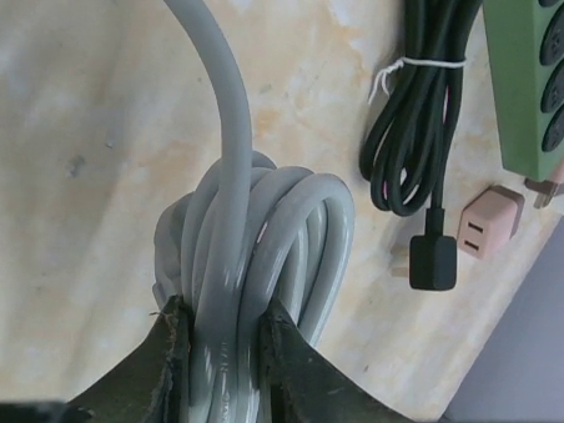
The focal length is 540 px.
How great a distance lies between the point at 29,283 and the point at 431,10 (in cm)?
20.4

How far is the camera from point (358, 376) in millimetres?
87

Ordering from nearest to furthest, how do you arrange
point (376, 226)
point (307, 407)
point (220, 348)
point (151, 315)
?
point (307, 407) < point (220, 348) < point (151, 315) < point (376, 226)

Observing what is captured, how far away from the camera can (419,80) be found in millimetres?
262

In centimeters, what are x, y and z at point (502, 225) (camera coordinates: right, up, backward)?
(16.4, -1.1, -42.4)

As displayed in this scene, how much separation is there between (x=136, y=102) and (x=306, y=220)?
7.1 cm

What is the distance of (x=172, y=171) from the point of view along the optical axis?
0.203m

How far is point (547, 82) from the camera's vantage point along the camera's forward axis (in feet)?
1.161

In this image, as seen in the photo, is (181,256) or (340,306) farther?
(340,306)

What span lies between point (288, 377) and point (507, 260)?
539 mm

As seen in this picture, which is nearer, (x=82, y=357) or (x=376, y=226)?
(x=82, y=357)

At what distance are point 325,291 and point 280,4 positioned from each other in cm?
11.3

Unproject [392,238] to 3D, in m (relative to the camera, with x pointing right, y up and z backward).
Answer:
(0.071, -0.018, -0.363)

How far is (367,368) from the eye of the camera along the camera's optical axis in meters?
0.435

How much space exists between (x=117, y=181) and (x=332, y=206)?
0.078 meters

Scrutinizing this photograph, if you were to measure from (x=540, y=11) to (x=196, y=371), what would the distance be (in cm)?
27.7

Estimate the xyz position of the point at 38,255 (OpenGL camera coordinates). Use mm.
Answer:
(-83, -15, -175)

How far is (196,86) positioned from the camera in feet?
0.640

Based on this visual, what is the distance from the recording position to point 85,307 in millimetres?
200

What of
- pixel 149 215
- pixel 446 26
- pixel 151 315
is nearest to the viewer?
pixel 149 215

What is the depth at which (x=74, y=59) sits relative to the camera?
0.157 metres

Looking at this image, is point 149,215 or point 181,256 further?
point 149,215

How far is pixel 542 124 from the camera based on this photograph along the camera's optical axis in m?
0.380
